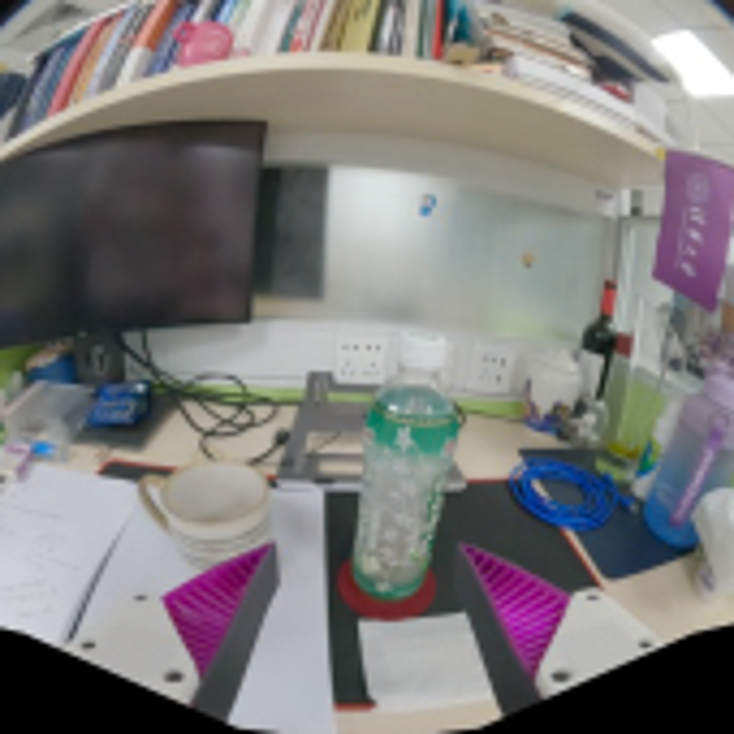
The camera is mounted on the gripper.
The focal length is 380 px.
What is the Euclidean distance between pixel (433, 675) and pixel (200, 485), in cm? My estimate is 24.7 cm.
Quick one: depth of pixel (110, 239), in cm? 43.2 cm.
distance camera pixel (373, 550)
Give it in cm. Estimated at 25.0 cm.
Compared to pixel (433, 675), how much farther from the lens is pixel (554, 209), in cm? About 39.2 cm further away.
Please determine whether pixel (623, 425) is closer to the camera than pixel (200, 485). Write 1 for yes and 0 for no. 0
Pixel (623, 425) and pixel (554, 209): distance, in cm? Close to 39.8 cm.
